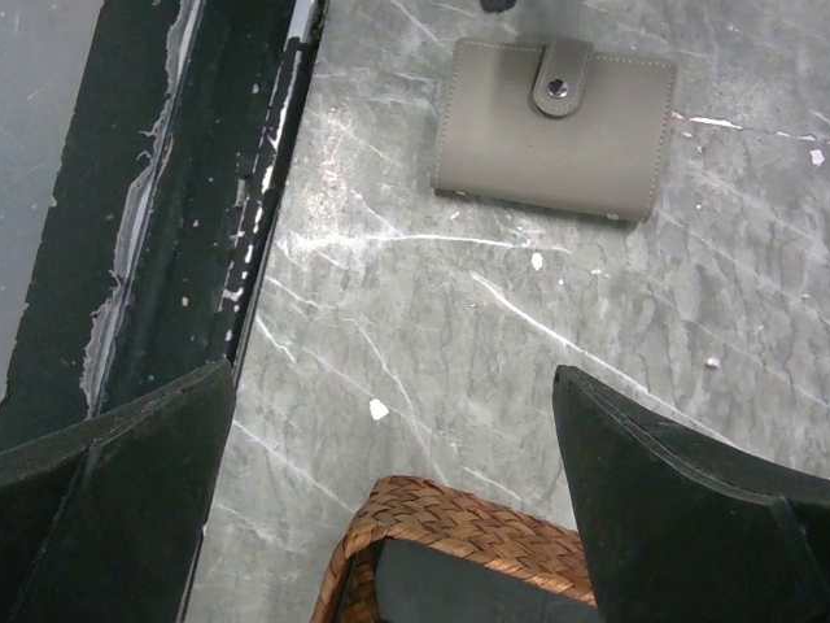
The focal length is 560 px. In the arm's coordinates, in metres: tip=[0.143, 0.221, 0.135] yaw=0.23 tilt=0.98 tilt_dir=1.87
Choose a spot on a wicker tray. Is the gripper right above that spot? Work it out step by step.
Wicker tray: pixel (426, 513)
Spot straight below the gripper: (426, 375)
Error right in the picture ≈ 0.004 m
Error up in the picture ≈ -0.052 m
Picture right, in the arm's axes = (cos(yaw), sin(yaw)) = (cos(0.23), sin(0.23)) = (0.974, 0.228)
Picture up, in the arm's axes = (-sin(yaw), cos(yaw)) = (-0.228, 0.974)
Move = error right × picture right + error up × picture up = 0.004 × (0.974, 0.228) + (-0.052) × (-0.228, 0.974) = (0.016, -0.050) m
Target = tip + move = (0.143, 0.221) + (0.016, -0.050) = (0.159, 0.171) m
Distance to move = √(0.016² + (-0.050)²) = 0.052 m
Lined up (within 0.02 m)? 0.052 ≥ 0.02, so no
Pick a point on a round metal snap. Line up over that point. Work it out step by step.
Round metal snap: pixel (559, 90)
Spot straight below the gripper: (426, 375)
Error right in the picture ≈ 0.063 m
Error up in the picture ≈ 0.130 m
Picture right, in the arm's axes = (cos(yaw), sin(yaw)) = (cos(0.23), sin(0.23)) = (0.974, 0.228)
Picture up, in the arm's axes = (-sin(yaw), cos(yaw)) = (-0.228, 0.974)
Move = error right × picture right + error up × picture up = 0.063 × (0.974, 0.228) + 0.130 × (-0.228, 0.974) = (0.032, 0.141) m
Target = tip + move = (0.143, 0.221) + (0.032, 0.141) = (0.175, 0.362) m
Distance to move = √(0.032² + 0.141²) = 0.145 m
Already lined up (within 0.02 m)? 0.145 ≥ 0.02, so no
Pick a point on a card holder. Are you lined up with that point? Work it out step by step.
Card holder: pixel (551, 142)
Spot straight below the gripper: (426, 375)
Error right in the picture ≈ 0.060 m
Error up in the picture ≈ 0.107 m
Picture right, in the arm's axes = (cos(yaw), sin(yaw)) = (cos(0.23), sin(0.23)) = (0.974, 0.228)
Picture up, in the arm's axes = (-sin(yaw), cos(yaw)) = (-0.228, 0.974)
Move = error right × picture right + error up × picture up = 0.060 × (0.974, 0.228) + 0.107 × (-0.228, 0.974) = (0.034, 0.118) m
Target = tip + move = (0.143, 0.221) + (0.034, 0.118) = (0.177, 0.339) m
Distance to move = √(0.034² + 0.118²) = 0.123 m
Lined up (within 0.02 m)? 0.123 ≥ 0.02, so no
